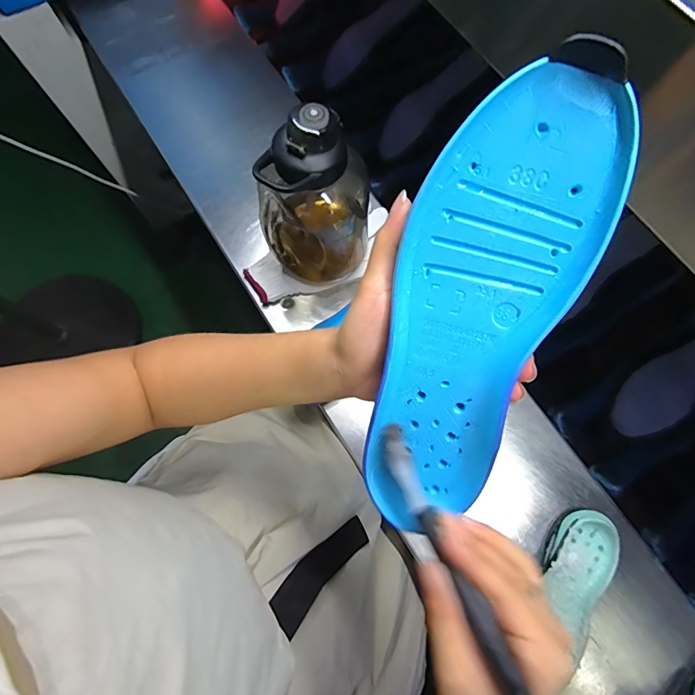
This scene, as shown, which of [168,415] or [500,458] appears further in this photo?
[500,458]

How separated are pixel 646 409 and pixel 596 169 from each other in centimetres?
49.8

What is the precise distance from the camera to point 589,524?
1.543ft

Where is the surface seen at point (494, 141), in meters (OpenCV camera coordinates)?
(0.071, -0.098, 0.201)

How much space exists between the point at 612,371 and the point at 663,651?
0.339 m

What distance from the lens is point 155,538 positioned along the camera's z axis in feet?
0.774

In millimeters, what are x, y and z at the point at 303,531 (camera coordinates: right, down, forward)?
(-40, 173, 405)

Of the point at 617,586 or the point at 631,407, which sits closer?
the point at 617,586

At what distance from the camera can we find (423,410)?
0.266m

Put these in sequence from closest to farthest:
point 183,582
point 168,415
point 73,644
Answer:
point 73,644 < point 183,582 < point 168,415

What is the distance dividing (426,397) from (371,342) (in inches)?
1.98

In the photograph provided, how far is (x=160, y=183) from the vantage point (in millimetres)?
1068

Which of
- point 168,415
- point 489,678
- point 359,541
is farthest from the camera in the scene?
point 359,541

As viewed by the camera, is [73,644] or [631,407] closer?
[73,644]

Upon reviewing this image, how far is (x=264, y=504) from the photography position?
418mm

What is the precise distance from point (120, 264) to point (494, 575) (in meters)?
1.382

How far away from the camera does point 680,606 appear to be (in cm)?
47.5

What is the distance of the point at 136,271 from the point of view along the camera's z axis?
1.302 meters

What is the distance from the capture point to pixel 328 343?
271mm

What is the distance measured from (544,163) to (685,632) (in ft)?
1.934

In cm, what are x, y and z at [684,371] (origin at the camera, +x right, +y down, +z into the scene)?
(45.8, 3.2, 54.8)

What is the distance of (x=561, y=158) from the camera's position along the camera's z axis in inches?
7.68

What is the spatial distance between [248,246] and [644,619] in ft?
2.278
